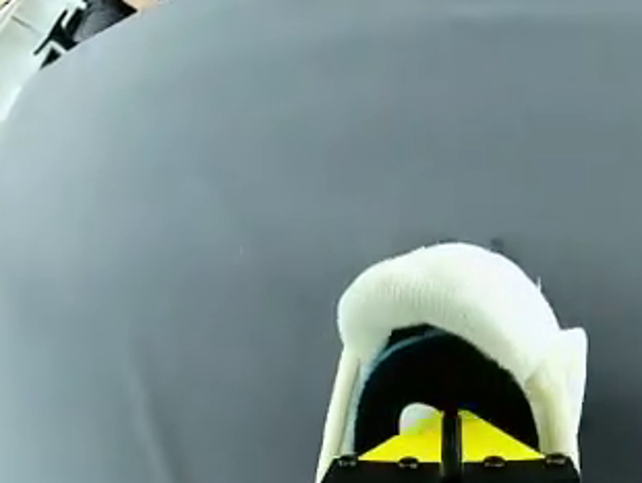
What's the z-distance of the spot at column 168, row 5 from the camera?

About 17.5 inches.

I'm trying to figure out if the spot at column 398, row 222 or the spot at column 259, row 195 is closer to the camera. Which?

The spot at column 398, row 222.

From this vantage point, how far off is the spot at column 276, row 361?

About 9.0 inches.

